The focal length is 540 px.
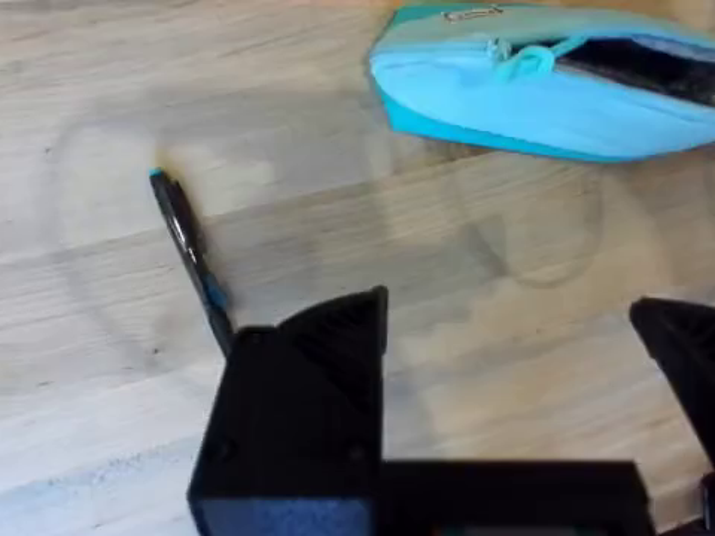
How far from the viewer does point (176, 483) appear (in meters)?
0.37

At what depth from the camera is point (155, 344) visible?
0.35 metres

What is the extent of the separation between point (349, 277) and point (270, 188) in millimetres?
79

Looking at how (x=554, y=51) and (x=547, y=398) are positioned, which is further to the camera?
(x=547, y=398)

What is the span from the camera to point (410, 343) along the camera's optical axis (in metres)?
0.39

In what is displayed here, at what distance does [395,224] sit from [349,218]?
32 mm

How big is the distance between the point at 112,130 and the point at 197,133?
0.05 m

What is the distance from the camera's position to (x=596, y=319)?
0.41m

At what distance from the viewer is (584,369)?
41.9 cm

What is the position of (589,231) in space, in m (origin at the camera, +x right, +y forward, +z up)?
(0.175, 0.401, 0.028)

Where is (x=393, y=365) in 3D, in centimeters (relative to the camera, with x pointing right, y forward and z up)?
(2.6, 38.7, -7.0)

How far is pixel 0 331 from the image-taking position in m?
0.34

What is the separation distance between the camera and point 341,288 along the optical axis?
37.0 cm

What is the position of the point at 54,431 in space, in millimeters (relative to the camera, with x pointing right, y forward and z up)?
(-189, 351, -102)

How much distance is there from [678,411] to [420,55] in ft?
1.21

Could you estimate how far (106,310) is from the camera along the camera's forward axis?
34.6 centimetres

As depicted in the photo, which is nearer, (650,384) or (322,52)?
(322,52)

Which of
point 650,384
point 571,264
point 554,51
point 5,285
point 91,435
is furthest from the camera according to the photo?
point 650,384

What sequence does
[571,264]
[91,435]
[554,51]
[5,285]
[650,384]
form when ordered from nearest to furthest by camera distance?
[554,51], [5,285], [91,435], [571,264], [650,384]

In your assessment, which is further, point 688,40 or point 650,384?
point 650,384

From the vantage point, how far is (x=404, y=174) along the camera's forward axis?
368mm

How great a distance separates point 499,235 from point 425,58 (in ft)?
0.48

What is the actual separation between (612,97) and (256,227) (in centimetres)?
22.3
